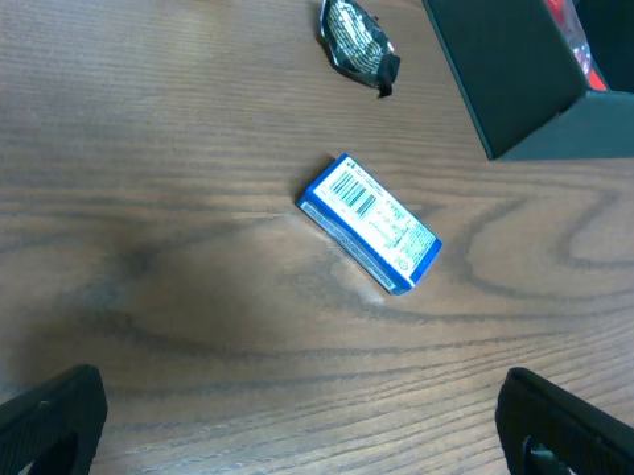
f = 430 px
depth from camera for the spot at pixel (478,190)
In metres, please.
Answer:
0.305
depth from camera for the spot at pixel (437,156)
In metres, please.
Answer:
0.302
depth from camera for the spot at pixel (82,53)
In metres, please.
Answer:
0.227
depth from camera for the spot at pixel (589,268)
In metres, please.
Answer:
0.319
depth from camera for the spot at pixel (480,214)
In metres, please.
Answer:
0.296
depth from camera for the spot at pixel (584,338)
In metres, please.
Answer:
0.289
